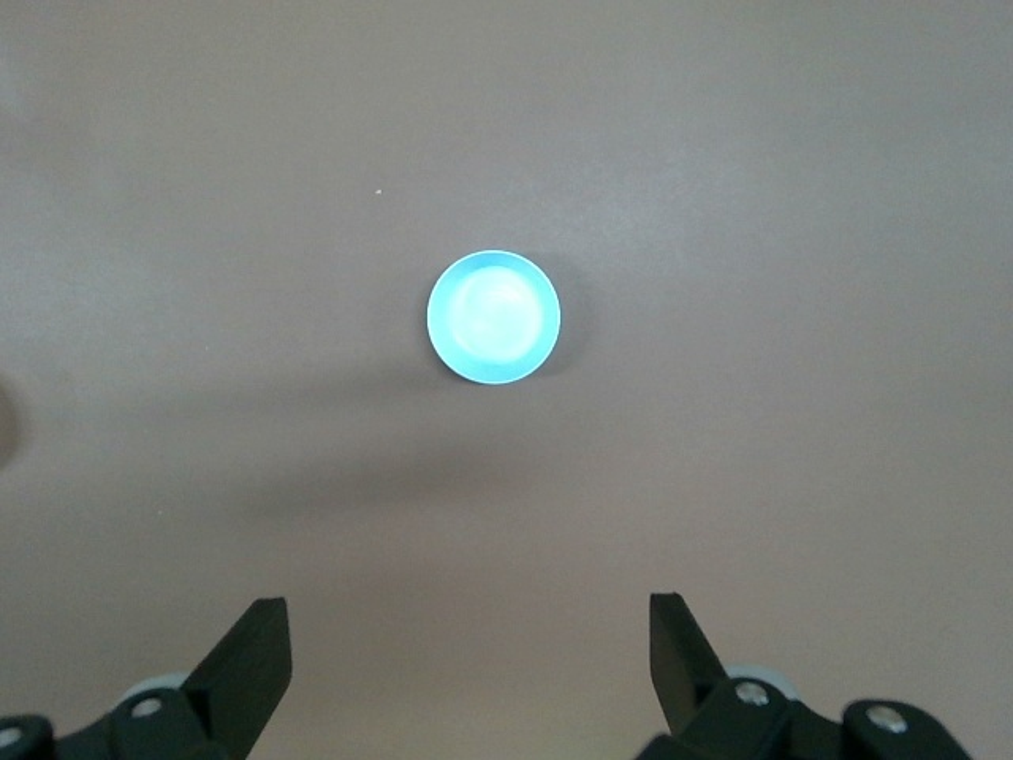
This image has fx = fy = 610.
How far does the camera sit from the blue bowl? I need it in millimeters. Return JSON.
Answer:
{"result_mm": 587}
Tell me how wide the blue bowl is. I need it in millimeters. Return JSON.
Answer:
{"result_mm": 123}
